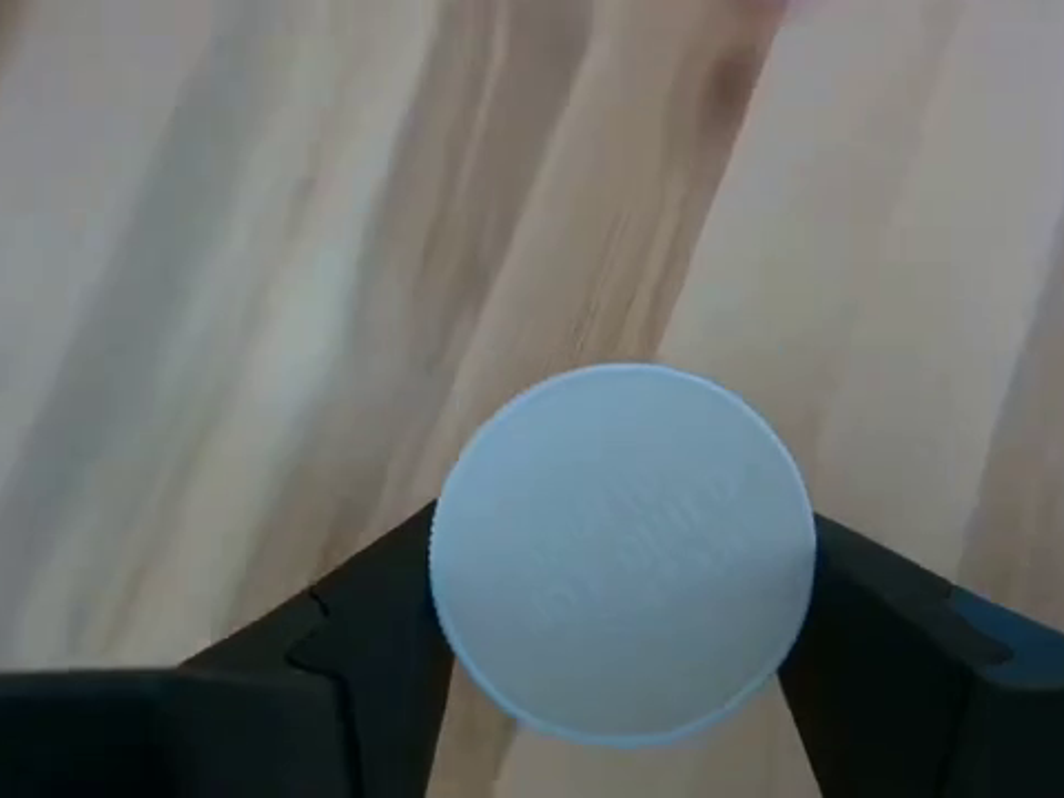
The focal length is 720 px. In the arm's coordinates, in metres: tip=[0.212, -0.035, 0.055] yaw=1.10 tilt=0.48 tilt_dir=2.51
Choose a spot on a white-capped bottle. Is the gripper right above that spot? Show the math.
White-capped bottle: pixel (623, 581)
Going straight down, the gripper lands at: (603, 531)
Offset right in the image ≈ -0.002 m
Offset up in the image ≈ -0.004 m
Image right, in the arm's axes = (cos(yaw), sin(yaw)) = (cos(1.10), sin(1.10)) = (0.454, 0.891)
Image up, in the arm's axes = (-sin(yaw), cos(yaw)) = (-0.891, 0.454)
Move = offset right × image right + offset up × image up = -0.002 × (0.454, 0.891) + (-0.004) × (-0.891, 0.454) = (0.003, -0.004) m
New position = tip + move = (0.212, -0.035) + (0.003, -0.004) = (0.215, -0.039) m
Distance to move = √(0.003² + (-0.004)²) = 0.005 m
Lined up (within 0.02 m)? 0.005 < 0.02, so yes
